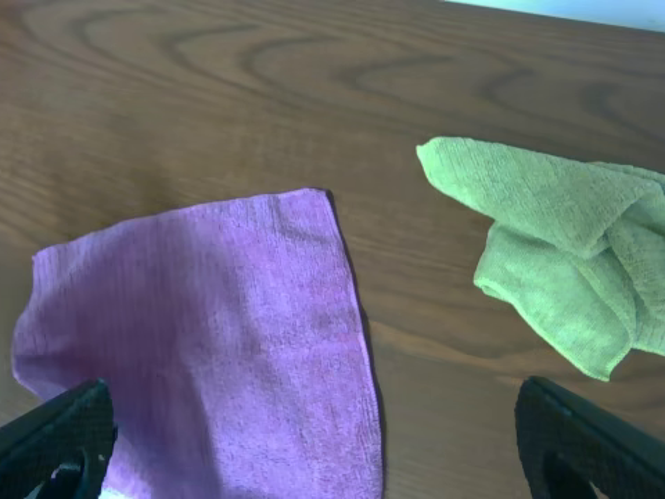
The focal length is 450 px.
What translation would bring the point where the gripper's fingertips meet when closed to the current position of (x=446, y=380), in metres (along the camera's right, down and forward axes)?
(0.098, 0.072, 0.276)

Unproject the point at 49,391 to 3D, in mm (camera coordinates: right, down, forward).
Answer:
(-252, 126, 384)

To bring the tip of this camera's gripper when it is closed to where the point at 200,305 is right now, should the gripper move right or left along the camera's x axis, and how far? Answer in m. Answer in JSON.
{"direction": "left", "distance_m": 0.112}

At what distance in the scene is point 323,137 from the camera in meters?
0.430

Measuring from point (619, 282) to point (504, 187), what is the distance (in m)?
0.112

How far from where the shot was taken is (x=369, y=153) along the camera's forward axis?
1.388ft

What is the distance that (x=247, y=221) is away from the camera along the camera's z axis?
41.2 cm

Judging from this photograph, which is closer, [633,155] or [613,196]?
[613,196]

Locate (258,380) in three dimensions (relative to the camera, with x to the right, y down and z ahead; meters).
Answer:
(-0.063, 0.110, 0.376)

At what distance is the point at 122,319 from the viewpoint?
396mm

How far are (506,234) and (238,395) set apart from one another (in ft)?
0.849

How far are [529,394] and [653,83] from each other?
45.4cm

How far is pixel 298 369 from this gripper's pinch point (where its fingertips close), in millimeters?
291

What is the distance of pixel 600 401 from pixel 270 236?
299mm

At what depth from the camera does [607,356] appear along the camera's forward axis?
358 mm

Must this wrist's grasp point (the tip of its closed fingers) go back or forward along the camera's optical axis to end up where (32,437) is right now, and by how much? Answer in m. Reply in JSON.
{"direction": "back", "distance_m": 0.028}

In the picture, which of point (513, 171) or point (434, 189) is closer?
point (513, 171)

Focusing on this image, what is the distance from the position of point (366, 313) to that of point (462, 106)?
21.6cm

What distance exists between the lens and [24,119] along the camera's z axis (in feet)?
1.496

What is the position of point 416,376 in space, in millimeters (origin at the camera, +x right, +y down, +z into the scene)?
(68, 104, 372)

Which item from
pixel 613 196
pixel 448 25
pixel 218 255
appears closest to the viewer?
pixel 613 196

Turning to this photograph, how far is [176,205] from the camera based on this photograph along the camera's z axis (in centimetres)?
42.2

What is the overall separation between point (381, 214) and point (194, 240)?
0.568 ft

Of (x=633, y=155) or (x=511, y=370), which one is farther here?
(x=633, y=155)

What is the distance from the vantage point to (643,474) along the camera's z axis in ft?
0.206

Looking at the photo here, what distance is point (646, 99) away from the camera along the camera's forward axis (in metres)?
0.420

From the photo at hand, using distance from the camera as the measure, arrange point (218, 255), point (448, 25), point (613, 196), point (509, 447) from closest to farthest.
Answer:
1. point (613, 196)
2. point (509, 447)
3. point (218, 255)
4. point (448, 25)
